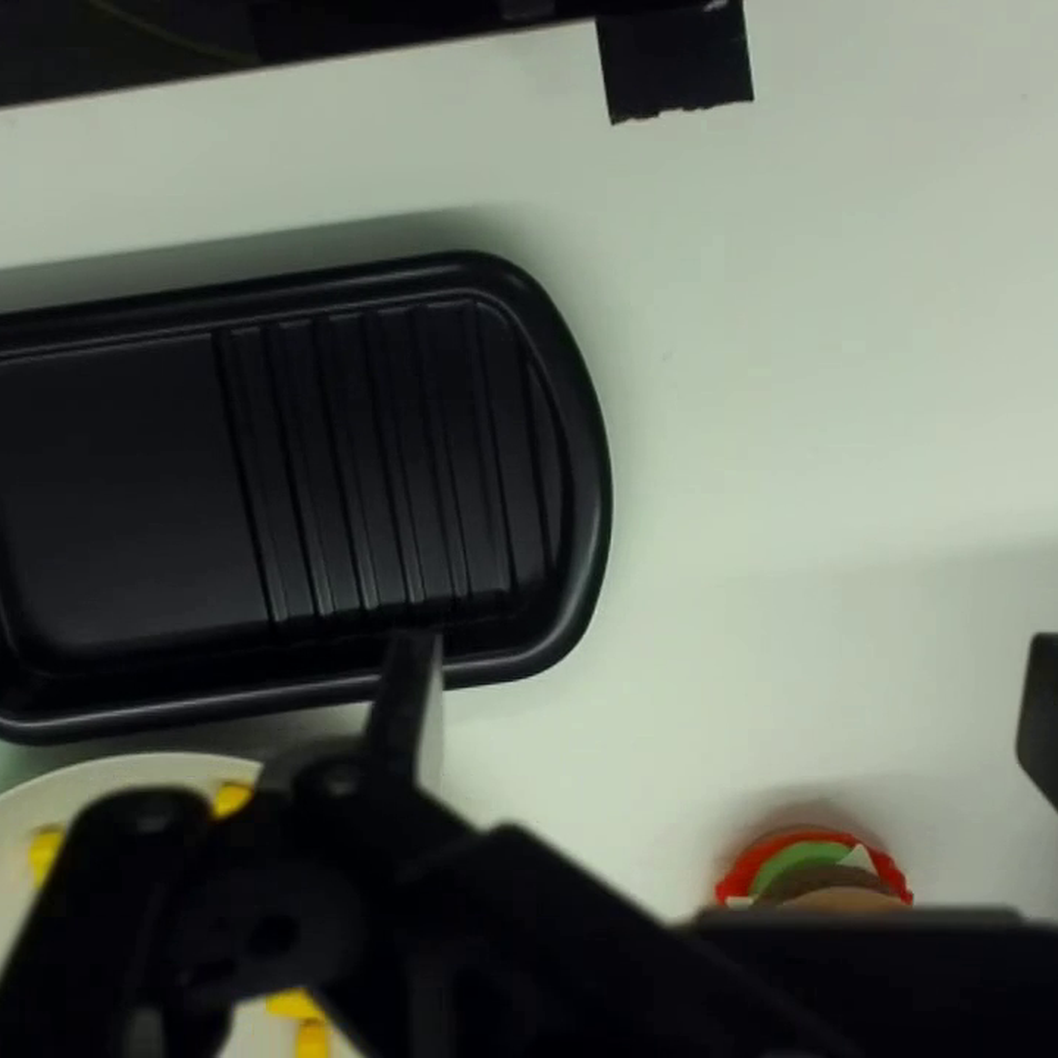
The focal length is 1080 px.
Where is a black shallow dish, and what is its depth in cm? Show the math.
Position in the image: (202, 482)
Opposite edges: (208, 288), (265, 712)
Size in pixels = √((265 - 208)² + (712 - 288)²) = 428 px
Physical size ≈ 15.1 cm
Distance = focal length × physical size / size in pixels = 1080 × 15.1 / 428 = 38.1 cm
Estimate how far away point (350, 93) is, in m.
0.37
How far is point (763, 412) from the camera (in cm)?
39.8
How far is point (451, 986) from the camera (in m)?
0.10
